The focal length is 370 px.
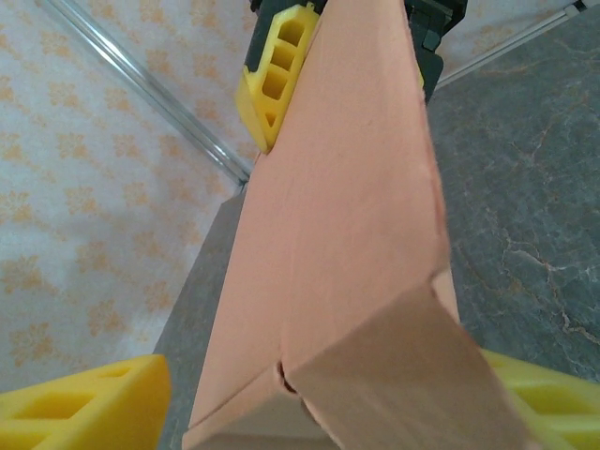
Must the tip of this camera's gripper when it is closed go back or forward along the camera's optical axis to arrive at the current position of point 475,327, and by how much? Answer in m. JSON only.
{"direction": "forward", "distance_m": 0.186}

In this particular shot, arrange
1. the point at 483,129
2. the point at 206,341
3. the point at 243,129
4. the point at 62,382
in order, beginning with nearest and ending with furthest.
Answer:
the point at 62,382 → the point at 483,129 → the point at 206,341 → the point at 243,129

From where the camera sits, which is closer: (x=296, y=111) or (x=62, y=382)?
(x=62, y=382)

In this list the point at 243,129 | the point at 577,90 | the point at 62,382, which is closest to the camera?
the point at 62,382

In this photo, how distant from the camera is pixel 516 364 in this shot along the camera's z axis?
77 millimetres

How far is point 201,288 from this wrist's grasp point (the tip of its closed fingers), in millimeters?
562

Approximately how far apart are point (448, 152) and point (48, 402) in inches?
17.16

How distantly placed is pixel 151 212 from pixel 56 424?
0.661 metres

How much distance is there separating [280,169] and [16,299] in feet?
1.698

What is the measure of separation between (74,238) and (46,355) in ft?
0.563

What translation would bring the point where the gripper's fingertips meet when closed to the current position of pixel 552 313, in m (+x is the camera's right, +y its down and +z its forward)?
(0.175, 0.025, 0.157)

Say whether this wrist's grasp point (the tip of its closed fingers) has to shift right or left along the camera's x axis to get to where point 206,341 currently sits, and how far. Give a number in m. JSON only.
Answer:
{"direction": "left", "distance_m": 0.125}

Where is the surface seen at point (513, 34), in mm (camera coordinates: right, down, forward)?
(320, -282, 537)

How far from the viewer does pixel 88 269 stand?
1.854ft

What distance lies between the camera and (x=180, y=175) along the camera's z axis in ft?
2.483

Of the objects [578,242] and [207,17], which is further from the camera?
[207,17]

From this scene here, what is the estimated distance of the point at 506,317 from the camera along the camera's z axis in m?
0.268

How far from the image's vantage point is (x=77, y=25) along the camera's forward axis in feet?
2.150

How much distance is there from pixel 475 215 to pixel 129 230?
54.2cm

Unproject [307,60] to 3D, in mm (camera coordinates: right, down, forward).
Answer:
(5, -72, 160)

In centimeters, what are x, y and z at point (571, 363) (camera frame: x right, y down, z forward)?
(17.1, 8.5, 22.7)

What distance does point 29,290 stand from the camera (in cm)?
49.9

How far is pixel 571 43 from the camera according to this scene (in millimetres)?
402

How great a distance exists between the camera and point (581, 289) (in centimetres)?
24.8

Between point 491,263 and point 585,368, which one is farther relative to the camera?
point 491,263

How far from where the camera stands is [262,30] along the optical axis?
0.160 metres

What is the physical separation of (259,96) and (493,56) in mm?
465
